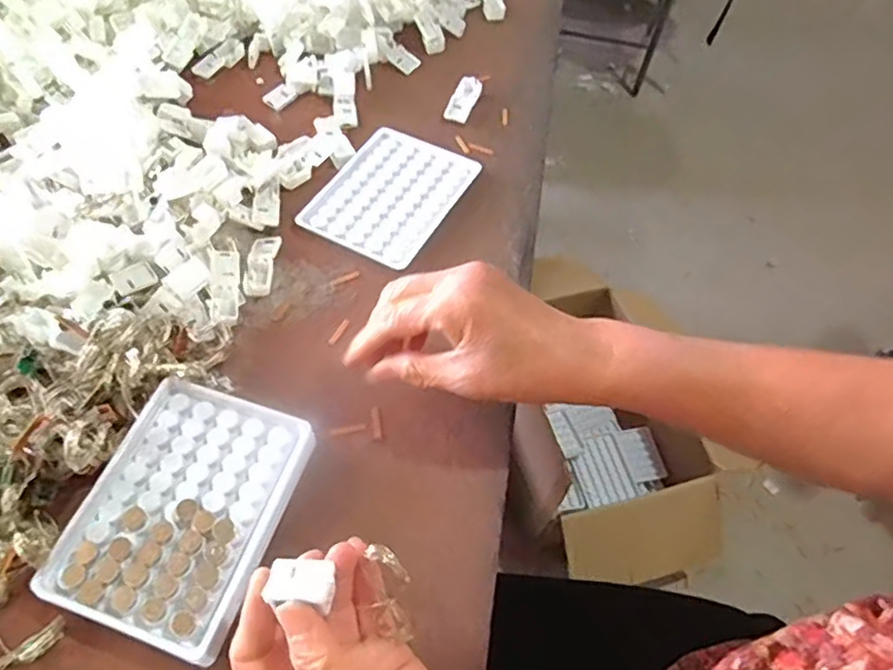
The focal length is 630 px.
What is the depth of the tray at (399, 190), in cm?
49.4
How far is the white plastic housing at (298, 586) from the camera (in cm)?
26.2
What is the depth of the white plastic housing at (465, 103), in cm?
56.4
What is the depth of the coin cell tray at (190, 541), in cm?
34.0
